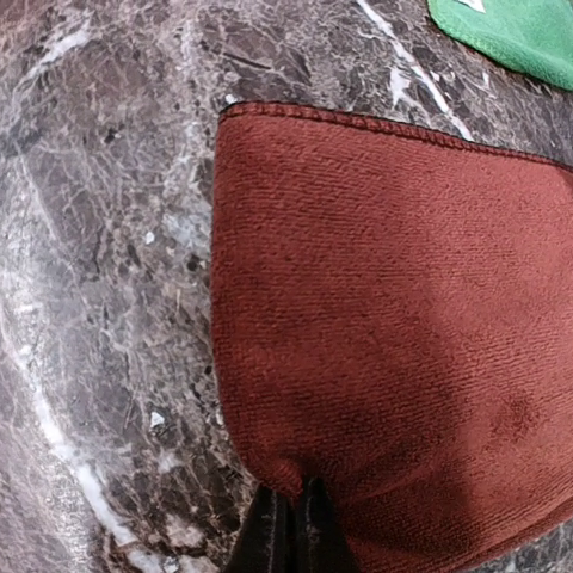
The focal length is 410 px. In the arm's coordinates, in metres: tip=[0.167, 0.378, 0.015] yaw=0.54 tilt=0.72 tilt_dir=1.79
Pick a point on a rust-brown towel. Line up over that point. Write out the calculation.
Rust-brown towel: pixel (447, 313)
Where the gripper would land: (290, 494)
Gap right in the image ≈ 0.040 m
Gap up in the image ≈ 0.046 m
Image right, in the arm's axes = (cos(yaw), sin(yaw)) = (cos(0.54), sin(0.54)) = (0.858, 0.514)
Image up, in the arm's axes = (-sin(yaw), cos(yaw)) = (-0.514, 0.858)
Move = gap right * image right + gap up * image up = 0.040 * (0.858, 0.514) + 0.046 * (-0.514, 0.858) = (0.011, 0.060) m
Goal = tip + move = (0.167, 0.378) + (0.011, 0.060) = (0.178, 0.438) m
Distance to move = sqrt(0.011^2 + 0.060^2) = 0.061 m
Lined up before the move (within 0.02 m)? 0.061 >= 0.02, so no
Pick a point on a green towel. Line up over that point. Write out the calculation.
Green towel: pixel (536, 38)
Where the gripper would land: (290, 494)
Gap right in the image ≈ 0.147 m
Gap up in the image ≈ 0.207 m
Image right, in the arm's axes = (cos(yaw), sin(yaw)) = (cos(0.54), sin(0.54)) = (0.858, 0.514)
Image up, in the arm's axes = (-sin(yaw), cos(yaw)) = (-0.514, 0.858)
Move = gap right * image right + gap up * image up = 0.147 * (0.858, 0.514) + 0.207 * (-0.514, 0.858) = (0.020, 0.253) m
Goal = tip + move = (0.167, 0.378) + (0.020, 0.253) = (0.187, 0.631) m
Distance to move = sqrt(0.020^2 + 0.253^2) = 0.254 m
Lined up before the move (within 0.02 m)? 0.254 >= 0.02, so no
